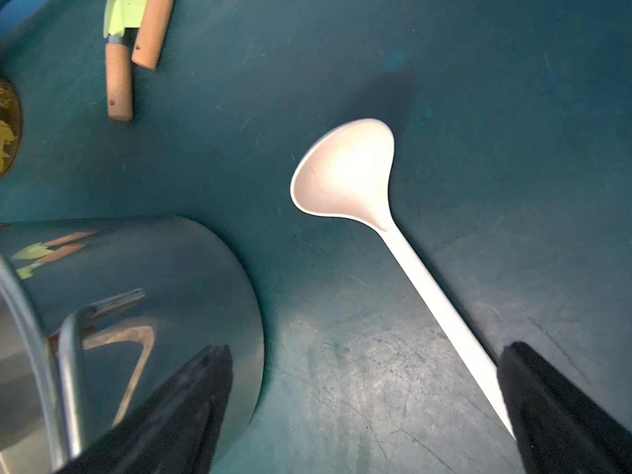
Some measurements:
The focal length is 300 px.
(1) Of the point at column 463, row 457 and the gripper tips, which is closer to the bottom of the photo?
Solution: the point at column 463, row 457
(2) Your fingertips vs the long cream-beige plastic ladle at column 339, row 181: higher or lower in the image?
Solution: lower
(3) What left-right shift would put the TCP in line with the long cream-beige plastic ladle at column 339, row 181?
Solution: 1.6 centimetres left
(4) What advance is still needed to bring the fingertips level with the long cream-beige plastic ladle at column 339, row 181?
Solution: 16.2 centimetres
